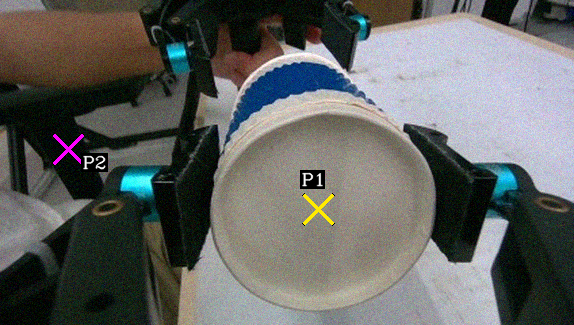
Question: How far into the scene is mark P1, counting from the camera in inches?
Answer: 3.1

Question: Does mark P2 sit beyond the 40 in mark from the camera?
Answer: no

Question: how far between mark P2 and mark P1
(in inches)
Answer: 19.2

